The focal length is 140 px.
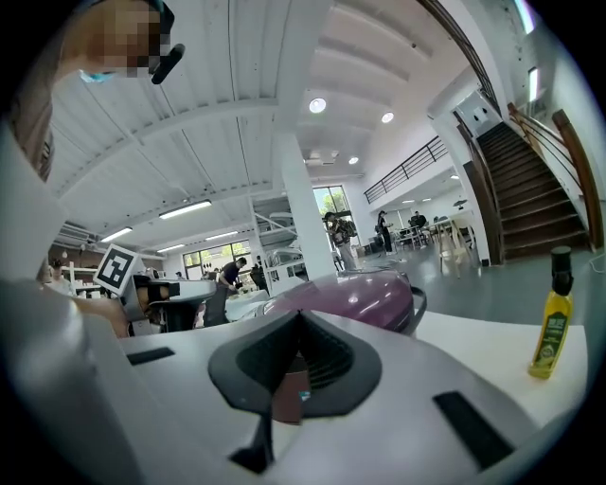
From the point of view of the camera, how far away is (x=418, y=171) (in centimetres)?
464.3

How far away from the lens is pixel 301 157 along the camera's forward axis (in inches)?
62.52

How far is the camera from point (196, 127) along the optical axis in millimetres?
1292

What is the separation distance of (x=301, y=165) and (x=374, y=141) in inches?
286.89

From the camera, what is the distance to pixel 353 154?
6.907m

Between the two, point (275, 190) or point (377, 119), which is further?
point (377, 119)

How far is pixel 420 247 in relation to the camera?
3896mm

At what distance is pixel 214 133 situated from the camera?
4.922 ft

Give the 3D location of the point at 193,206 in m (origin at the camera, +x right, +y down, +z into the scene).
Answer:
(-2.178, -0.682, 2.416)

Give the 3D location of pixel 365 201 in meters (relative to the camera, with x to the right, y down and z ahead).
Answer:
(3.552, -2.223, 7.657)

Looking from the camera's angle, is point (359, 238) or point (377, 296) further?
point (359, 238)

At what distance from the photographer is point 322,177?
704.6 centimetres

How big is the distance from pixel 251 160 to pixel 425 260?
407.6 cm

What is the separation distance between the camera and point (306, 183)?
1.548 meters

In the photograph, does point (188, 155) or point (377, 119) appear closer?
point (188, 155)

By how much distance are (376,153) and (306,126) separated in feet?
13.074

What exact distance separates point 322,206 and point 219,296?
7098 millimetres

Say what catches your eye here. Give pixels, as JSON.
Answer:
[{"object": "lid", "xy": [365, 296]}]
